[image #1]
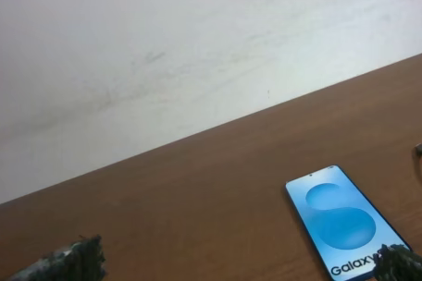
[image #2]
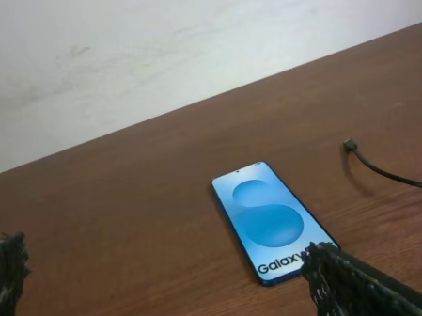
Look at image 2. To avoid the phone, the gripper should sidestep left.
